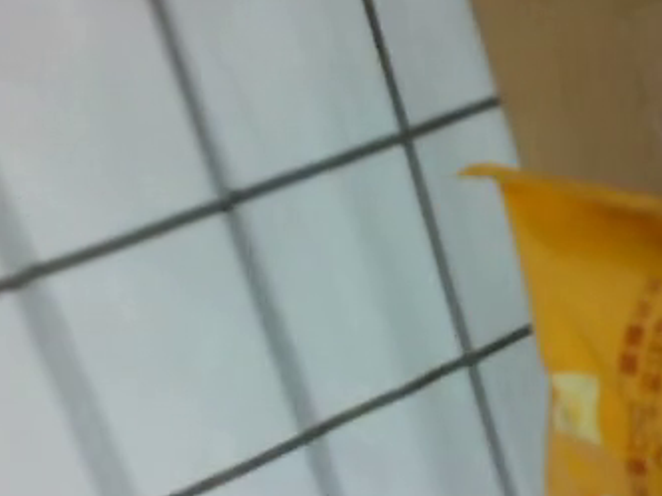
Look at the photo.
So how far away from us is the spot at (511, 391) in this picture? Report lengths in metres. 0.312m
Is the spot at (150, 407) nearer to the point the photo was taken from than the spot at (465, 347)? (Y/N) Y
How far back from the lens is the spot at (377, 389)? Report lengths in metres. 0.293m
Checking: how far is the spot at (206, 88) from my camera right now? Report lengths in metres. 0.262m
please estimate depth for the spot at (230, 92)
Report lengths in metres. 0.264m
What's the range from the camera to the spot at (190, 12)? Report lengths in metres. 0.258m
